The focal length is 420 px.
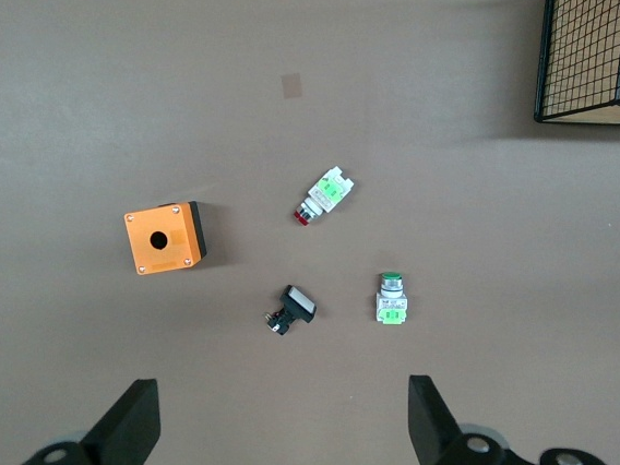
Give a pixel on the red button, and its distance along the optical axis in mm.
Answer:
(324,194), 531 mm

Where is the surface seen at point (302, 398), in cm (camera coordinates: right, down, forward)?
(-1.0, 23.8, 60.8)

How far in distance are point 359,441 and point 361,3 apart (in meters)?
0.596

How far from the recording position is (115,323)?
0.596 m

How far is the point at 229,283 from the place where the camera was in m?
0.582

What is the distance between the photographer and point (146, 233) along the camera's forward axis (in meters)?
0.511

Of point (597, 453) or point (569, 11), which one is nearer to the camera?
point (569, 11)

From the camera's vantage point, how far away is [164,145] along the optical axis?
1.814 feet

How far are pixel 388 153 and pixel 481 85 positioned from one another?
0.145m

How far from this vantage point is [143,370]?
60.7 cm

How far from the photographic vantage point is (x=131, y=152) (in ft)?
1.822

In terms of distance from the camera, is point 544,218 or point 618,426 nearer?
point 544,218

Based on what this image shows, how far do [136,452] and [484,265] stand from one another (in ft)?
1.715

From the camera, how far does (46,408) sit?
0.621 m

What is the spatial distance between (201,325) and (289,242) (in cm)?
17.2

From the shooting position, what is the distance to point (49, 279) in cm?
58.8

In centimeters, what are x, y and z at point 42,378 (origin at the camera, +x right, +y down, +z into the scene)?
(-38.7, 21.1, 61.3)

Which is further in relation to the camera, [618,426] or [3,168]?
[618,426]
